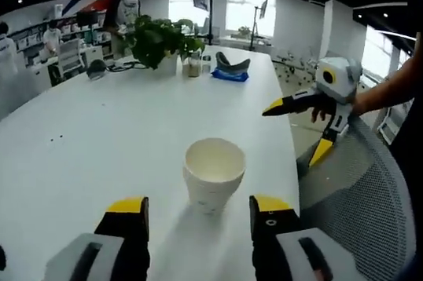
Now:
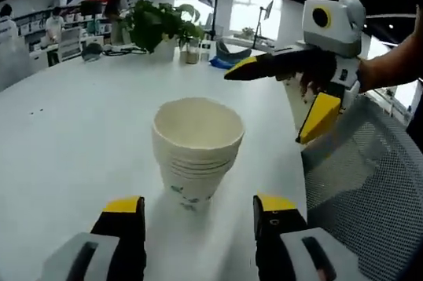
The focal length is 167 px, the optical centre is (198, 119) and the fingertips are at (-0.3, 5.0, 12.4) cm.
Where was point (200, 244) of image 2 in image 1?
[213, 247]
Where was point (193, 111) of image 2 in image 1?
[211, 150]
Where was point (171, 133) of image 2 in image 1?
[195, 167]
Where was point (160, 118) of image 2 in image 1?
[187, 159]
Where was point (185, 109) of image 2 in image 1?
[203, 148]
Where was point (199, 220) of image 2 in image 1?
[214, 226]
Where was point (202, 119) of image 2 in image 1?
[215, 154]
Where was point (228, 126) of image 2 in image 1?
[234, 158]
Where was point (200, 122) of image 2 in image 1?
[214, 155]
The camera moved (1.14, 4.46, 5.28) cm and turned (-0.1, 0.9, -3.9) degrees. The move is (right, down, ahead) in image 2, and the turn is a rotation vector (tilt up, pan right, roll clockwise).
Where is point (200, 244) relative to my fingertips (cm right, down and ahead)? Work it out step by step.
Same point in image 1: (213, 247)
Lens distortion: too large to triangulate
Estimated depth ≈ 13.7 cm
Right of the camera ≈ 0.2 cm
Down from the camera ≈ 12.9 cm
Offset = (right, down, depth) - fingertips = (0.2, 12.9, 13.7) - (-0.3, 5.0, 12.4) = (0.5, 7.9, 1.3) cm
If I closed now, would that point be between the fingertips? no
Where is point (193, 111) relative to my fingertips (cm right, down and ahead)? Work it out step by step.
Same point in image 1: (211, 150)
Lens distortion: small
Corrected for the turn = (211, 150) rotated by (0.1, -0.9, 3.9) degrees = (206, 150)
Parallax in y = 150 - 111 = 39 px
Pixels from centre = 150 - 119 = 31 px
Depth = (focal length · move down - pixels from centre · move ahead) / parallax = (167 · 4.46 - 31 · 5.28) / 39 = (744.82 - 163.68) / 39 = 581.14 / 39 = 14.9 cm
Right of the camera = (x - centre x) · depth / focal length = (193 - 198) · 14.9 / 167 = -0.4 cm
Down from the camera = (y - centre y) · depth / focal length = (111 - 119) · 14.9 / 167 = -0.7 cm
Offset = (right, down, depth) - fingertips = (-0.4, -0.7, 14.9) - (-0.3, 5.0, 12.4) = (-0.1, -5.7, 2.5) cm
If I closed now, would that point be between the fingertips? no
